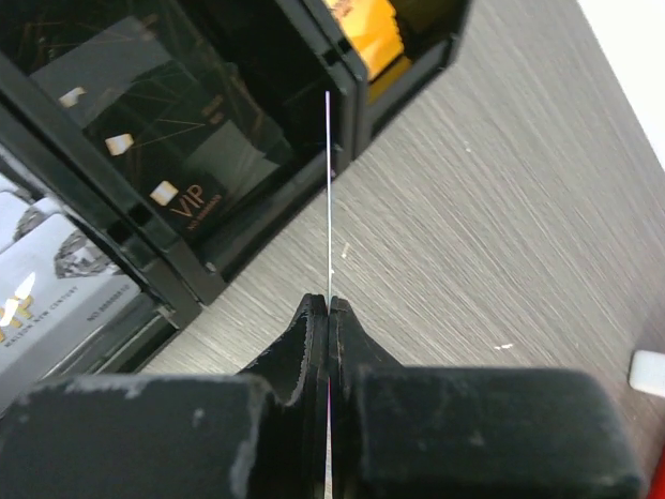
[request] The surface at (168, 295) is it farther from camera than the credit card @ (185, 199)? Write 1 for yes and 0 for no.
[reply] 0
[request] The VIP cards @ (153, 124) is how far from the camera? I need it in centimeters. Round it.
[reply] approximately 22 cm
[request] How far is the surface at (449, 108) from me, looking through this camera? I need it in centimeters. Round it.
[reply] approximately 34 cm
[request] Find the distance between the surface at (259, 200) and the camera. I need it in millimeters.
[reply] approximately 226 mm
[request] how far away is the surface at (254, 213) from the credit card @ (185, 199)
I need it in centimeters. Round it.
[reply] approximately 4 cm
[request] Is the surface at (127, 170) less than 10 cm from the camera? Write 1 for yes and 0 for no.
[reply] 0
